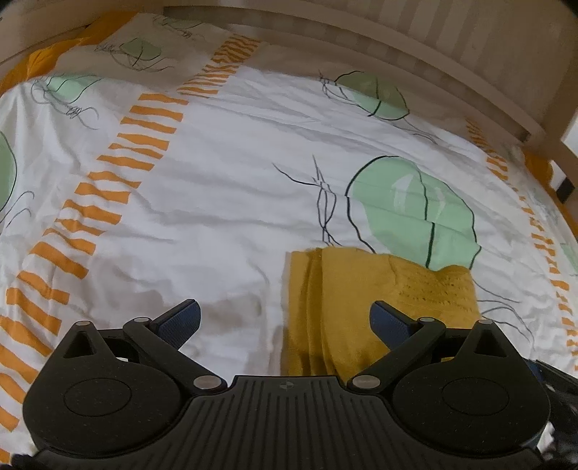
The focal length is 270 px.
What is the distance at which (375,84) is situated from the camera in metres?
0.658

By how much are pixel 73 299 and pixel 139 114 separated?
0.958 feet

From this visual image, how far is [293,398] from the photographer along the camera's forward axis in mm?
56

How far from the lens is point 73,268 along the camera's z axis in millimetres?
196

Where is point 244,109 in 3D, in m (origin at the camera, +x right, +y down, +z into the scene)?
(-0.071, -0.226, 0.414)

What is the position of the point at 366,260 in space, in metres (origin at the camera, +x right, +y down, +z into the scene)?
(0.085, 0.019, 0.278)

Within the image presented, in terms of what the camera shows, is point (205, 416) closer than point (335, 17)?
Yes

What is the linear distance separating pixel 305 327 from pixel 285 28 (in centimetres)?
98.3

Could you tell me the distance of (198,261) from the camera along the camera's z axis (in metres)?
0.237

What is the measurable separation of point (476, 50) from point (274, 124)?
3.223 feet

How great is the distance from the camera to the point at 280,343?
21.2 cm

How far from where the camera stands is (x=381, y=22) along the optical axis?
66.8cm

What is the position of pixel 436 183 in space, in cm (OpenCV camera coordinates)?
(25.3, -9.9, 39.3)

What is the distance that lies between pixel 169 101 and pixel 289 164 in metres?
0.215

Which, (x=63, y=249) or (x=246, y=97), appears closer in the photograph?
(x=63, y=249)

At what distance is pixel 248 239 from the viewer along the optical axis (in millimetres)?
263

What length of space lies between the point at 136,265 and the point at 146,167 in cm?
14.8

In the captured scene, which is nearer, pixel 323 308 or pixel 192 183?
pixel 323 308

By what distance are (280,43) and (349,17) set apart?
0.859ft

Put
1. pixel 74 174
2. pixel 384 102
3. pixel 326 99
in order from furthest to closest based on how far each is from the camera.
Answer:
pixel 384 102
pixel 326 99
pixel 74 174

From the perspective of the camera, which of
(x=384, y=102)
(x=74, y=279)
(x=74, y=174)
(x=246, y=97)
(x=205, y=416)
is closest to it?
(x=205, y=416)

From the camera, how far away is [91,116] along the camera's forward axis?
30.9cm

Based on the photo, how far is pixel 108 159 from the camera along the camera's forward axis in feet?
0.963
